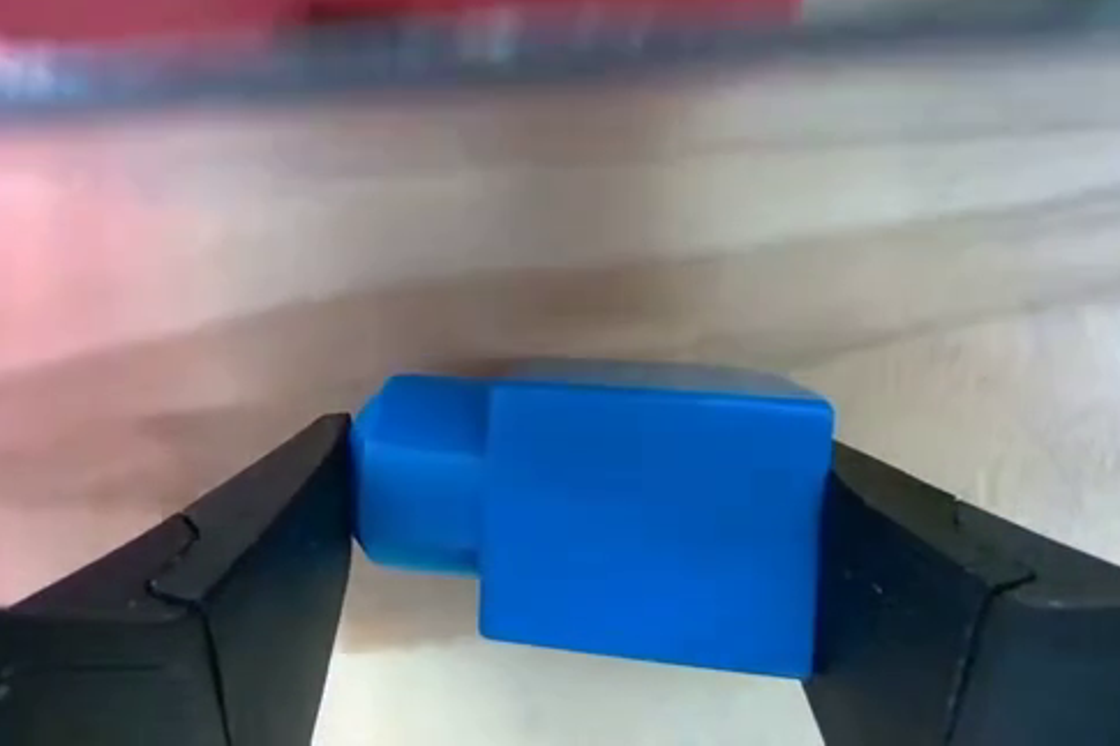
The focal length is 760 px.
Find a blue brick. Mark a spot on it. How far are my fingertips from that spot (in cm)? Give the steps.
Where the fingertips would meet: at (564, 457), depth: about 10.9 cm
Blue brick: at (603, 483), depth: about 8.5 cm
Forward = object depth - fingertip depth = 8.5 - 10.9 = -2.4 cm
Right of the fingertips: about 0.2 cm
Down from the fingertips: about -0.1 cm
Distance = sqrt(forward^2 + right^2 + down^2) = sqrt((-2.4)^2 + 0.2^2 + (-0.1)^2) = 2.4 cm
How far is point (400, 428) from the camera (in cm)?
9.4
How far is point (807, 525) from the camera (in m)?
0.083
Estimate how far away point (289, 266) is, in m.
0.122
